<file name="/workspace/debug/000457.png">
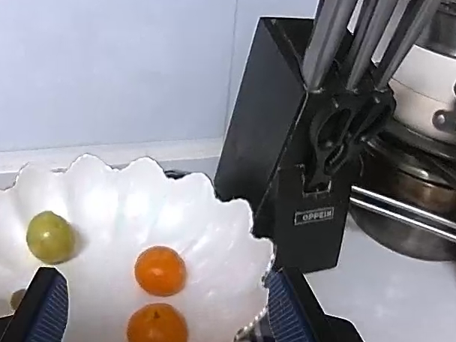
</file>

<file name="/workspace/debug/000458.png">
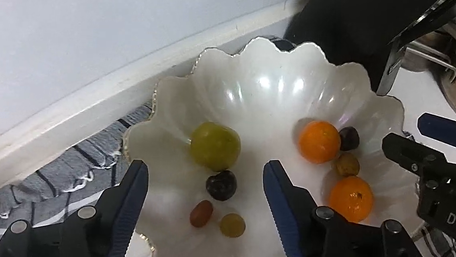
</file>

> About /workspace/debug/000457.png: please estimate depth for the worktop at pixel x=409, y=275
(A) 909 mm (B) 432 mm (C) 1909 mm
B
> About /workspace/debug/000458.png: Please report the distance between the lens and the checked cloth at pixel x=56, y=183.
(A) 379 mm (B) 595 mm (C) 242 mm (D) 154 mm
C
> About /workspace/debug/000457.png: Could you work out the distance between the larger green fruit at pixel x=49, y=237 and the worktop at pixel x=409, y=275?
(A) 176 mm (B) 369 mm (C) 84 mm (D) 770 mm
B
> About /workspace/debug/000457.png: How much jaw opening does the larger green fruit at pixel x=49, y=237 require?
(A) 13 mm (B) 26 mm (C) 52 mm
C
